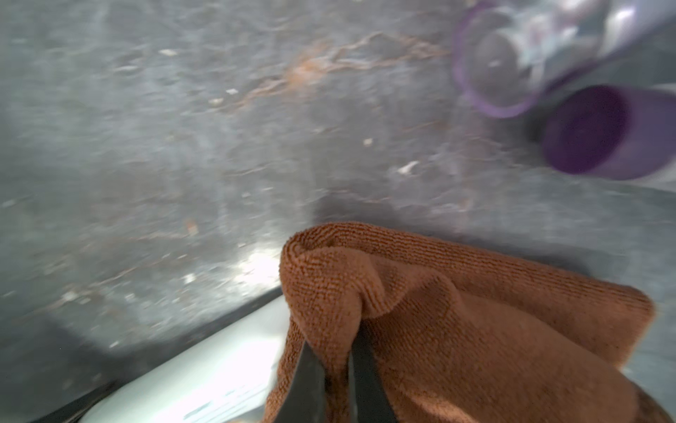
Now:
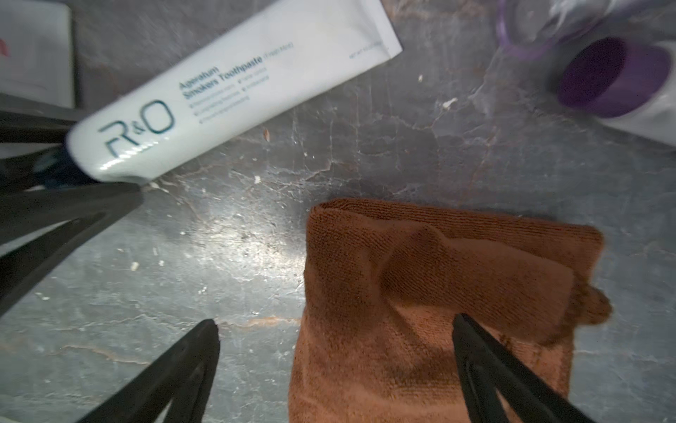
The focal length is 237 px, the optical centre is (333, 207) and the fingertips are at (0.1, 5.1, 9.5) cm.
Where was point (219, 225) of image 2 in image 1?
[156, 331]
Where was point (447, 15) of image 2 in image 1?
[391, 62]
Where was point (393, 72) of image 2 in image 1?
[333, 138]
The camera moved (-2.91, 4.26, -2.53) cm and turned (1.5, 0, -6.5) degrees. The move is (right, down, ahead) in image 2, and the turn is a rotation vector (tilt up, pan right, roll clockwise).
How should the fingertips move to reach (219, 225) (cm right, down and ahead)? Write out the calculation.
Match in image 1: (156, 331)
Lens distortion: small
Corrected for the turn = (156, 331) rotated by (-1.5, 0, 6.5) degrees = (140, 318)
Shift in y = 318 - 225 = 93 px
Pixels from centre = 318 - 207 = 111 px
Depth = (focal length × move down - pixels from centre × move ahead) / shift = (237 × 4.26 - 111 × (-2.53)) / 93 = (1009.62 - (-280.83)) / 93 = 1290.45 / 93 = 13.9 cm
Right of the camera = (x - centre x) × depth / focal length = (219 - 333) × 13.9 / 237 = -6.7 cm
Down from the camera = (y - centre y) × depth / focal length = (225 - 207) × 13.9 / 237 = 1.1 cm
From the fingertips = (right, down, depth) - fingertips = (-6.7, 1.1, 13.9) - (0.1, 5.1, 9.5) = (-6.8, -4.0, 4.4) cm
Between the fingers? no
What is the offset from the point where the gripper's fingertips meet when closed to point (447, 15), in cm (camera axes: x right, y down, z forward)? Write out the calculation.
Match in image 1: (391, 62)
Lens distortion: small, but non-square pixels can throw off triangulation
Depth by eye ≈ 12.0 cm
Right of the camera ≈ 5.8 cm
Down from the camera ≈ -9.1 cm
From the fingertips = (right, down, depth) - fingertips = (5.8, -9.1, 12.0) - (0.1, 5.1, 9.5) = (5.7, -14.2, 2.5) cm
Between the fingers? no
